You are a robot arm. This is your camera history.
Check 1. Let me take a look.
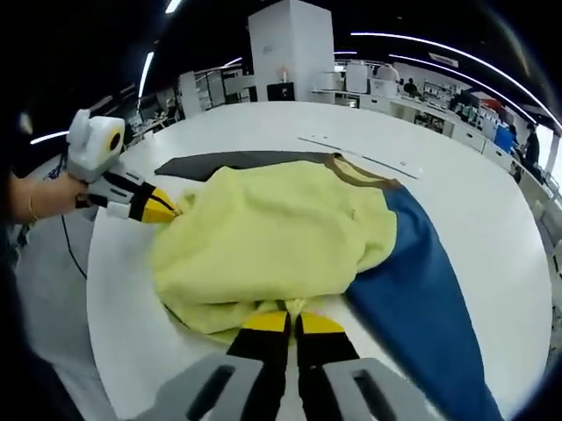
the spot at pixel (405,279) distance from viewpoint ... 0.15 m
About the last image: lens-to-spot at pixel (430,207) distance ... 0.22 m
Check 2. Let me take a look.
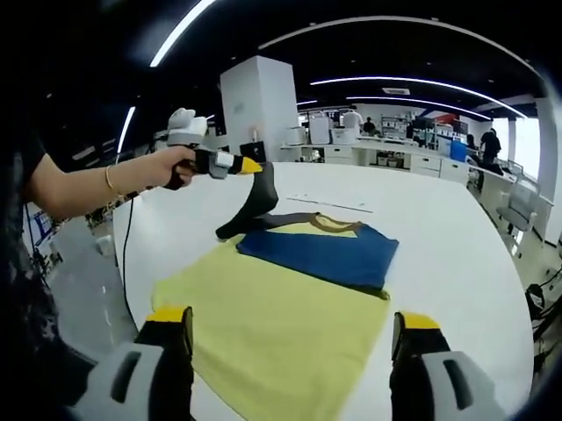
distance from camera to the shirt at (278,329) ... 0.22 m
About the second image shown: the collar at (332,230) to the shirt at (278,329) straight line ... 0.26 m
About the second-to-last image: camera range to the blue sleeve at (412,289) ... 0.14 m
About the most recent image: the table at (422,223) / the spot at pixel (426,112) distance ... 7.30 m
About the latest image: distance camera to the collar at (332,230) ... 0.42 m
